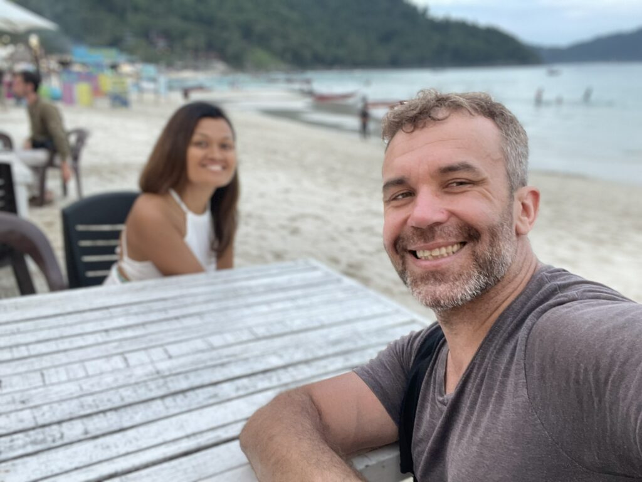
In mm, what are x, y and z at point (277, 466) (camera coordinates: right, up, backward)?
(-92, -477, -1079)

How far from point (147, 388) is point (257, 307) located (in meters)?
0.67

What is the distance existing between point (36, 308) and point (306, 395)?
120cm

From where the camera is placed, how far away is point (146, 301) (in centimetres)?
204

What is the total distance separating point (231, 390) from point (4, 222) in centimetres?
176

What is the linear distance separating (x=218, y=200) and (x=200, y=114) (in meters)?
0.49

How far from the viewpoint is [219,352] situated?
1689 millimetres

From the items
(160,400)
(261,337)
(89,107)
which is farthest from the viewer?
(89,107)

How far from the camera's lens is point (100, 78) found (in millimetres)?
21734

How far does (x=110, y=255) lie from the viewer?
304 cm

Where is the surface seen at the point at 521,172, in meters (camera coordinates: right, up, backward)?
(0.44, 0.15, -1.12)

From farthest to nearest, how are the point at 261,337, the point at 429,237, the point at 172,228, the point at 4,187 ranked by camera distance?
the point at 4,187 → the point at 172,228 → the point at 261,337 → the point at 429,237

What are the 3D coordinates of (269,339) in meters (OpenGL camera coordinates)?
(-0.18, -0.35, -1.80)

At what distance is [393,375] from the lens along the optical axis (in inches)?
50.6

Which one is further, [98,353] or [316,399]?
[98,353]

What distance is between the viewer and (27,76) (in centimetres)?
621

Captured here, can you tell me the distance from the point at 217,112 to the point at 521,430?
2173 mm

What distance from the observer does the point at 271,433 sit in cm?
114

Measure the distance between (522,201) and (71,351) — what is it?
1.41 meters

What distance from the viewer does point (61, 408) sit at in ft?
4.38

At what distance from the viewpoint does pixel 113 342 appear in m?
1.70

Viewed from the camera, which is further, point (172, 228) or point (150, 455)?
point (172, 228)
